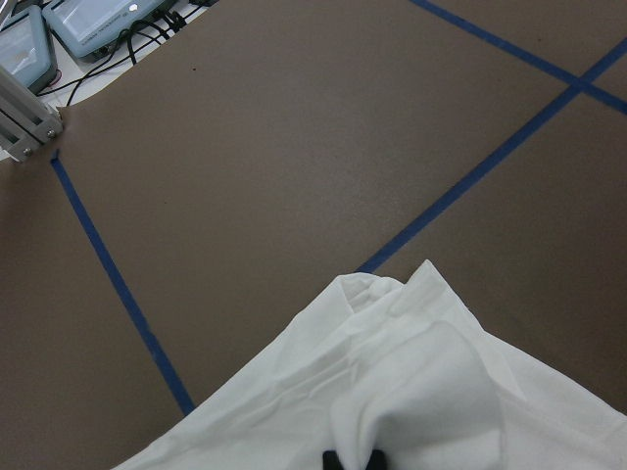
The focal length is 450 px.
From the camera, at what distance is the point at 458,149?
1.201 ft

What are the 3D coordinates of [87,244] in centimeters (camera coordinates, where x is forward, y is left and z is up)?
(43.3, 21.7, -1.0)

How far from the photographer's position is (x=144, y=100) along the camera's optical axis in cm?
51.2

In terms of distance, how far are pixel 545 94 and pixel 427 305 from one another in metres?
0.205

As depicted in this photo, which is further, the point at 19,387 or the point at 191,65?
the point at 191,65

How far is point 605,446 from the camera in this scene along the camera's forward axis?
24.9 centimetres

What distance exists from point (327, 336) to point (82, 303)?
0.232m

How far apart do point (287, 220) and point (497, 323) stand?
0.588 ft

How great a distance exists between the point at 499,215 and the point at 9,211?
1.609ft

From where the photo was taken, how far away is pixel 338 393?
29.5cm

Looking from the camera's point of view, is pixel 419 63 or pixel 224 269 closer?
pixel 224 269

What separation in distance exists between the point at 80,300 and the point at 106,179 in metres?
0.132

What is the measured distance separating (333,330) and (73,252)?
0.904ft

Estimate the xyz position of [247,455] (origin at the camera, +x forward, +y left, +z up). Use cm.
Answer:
(29.7, 4.4, -14.6)

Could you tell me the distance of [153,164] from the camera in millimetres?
458

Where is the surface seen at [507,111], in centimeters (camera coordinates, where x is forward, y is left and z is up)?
(37.0, -15.8, 10.0)

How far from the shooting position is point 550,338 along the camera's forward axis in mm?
284

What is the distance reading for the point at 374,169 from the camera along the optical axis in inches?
14.93

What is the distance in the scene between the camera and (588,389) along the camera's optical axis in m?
0.266

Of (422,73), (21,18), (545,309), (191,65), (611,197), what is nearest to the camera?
(545,309)

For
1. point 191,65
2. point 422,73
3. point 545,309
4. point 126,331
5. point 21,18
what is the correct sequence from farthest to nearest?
point 21,18, point 191,65, point 422,73, point 126,331, point 545,309

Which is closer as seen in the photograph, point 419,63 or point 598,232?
point 598,232

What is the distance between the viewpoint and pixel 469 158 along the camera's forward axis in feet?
1.180
